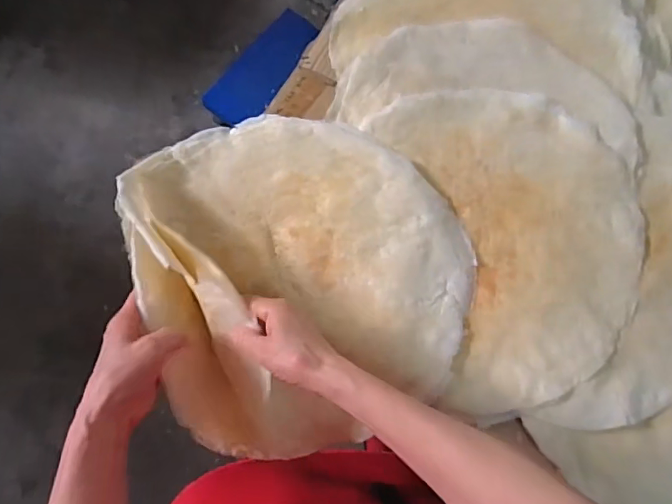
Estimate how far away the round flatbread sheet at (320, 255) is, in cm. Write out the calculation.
Endpoints: (130, 266), (477, 266)
Real size ≈ 34.4 cm
Size in the image = 477 - 130 = 347 px
Focal length ≈ 490 px
Distance from the camera = focal length · real size / size in the image = 490 · 34.4 / 347 = 48.6 cm
